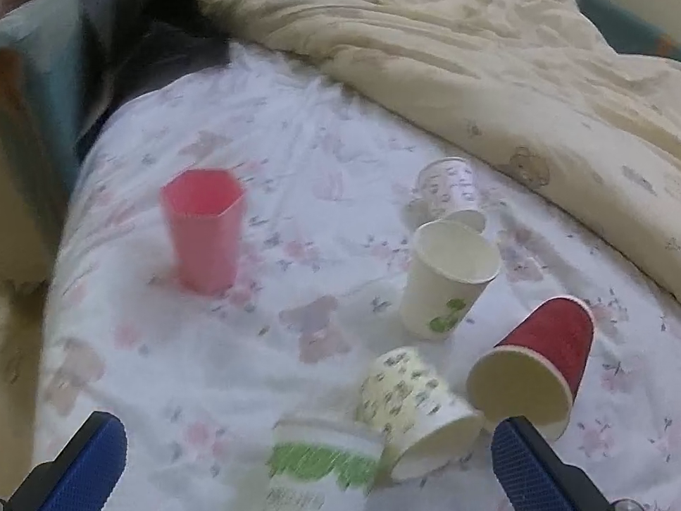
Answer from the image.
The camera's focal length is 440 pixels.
To make the centring error on the pink cup at (x=203, y=237) worse, should the camera be rotated right or left?
Right
Which direction, left or right, would a camera pan that heads toward the small printed cup at (x=449, y=193)?
Right
If the small printed cup at (x=449, y=193) slides right in the image, does the sideways gap between it and the pink cup at (x=203, y=237) get smaller?
No
Ranking the objects by how close they appear to the image's bottom edge, closest first, does the green leaf at (x=446, y=279) rank above the red cup at (x=533, y=373)?
No
Suppose the image is rotated 180 degrees. Which of the green-banded white cup at (x=316, y=497) or the patterned cup at (x=417, y=413) would end up nearer the top edge?
The green-banded white cup
